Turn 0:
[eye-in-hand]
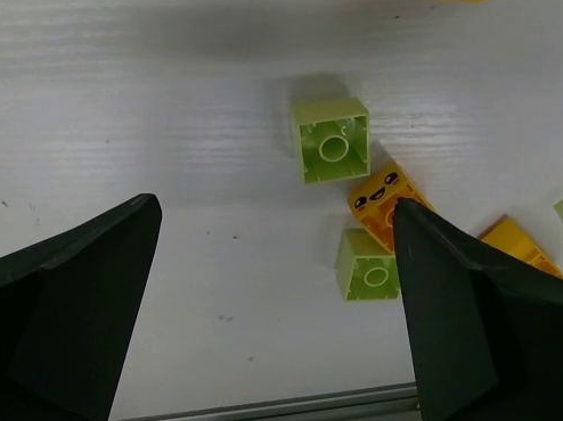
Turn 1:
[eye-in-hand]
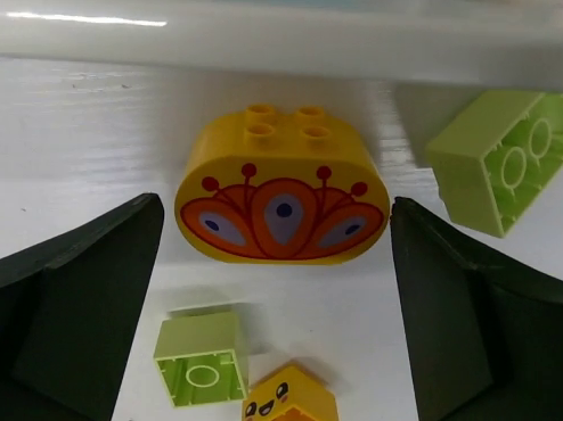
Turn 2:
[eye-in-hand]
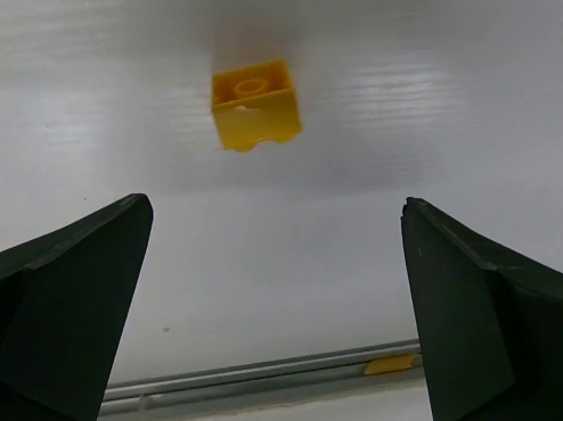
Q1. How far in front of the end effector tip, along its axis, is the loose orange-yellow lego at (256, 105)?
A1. about 37 mm

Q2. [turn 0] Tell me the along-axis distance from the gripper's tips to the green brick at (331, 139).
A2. about 49 mm

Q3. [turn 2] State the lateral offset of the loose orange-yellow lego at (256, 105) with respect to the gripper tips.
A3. left by 6 mm

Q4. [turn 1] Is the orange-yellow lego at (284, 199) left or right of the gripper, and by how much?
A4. right by 5 mm

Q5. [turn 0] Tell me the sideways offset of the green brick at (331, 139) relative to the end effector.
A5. right by 25 mm

